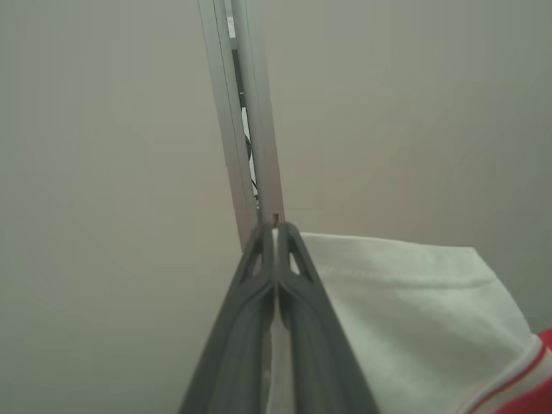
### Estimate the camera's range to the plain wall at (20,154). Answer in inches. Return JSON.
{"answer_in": 14.8}

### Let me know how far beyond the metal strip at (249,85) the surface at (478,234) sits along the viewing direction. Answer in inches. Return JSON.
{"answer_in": 5.1}

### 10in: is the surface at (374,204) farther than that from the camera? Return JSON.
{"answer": true}

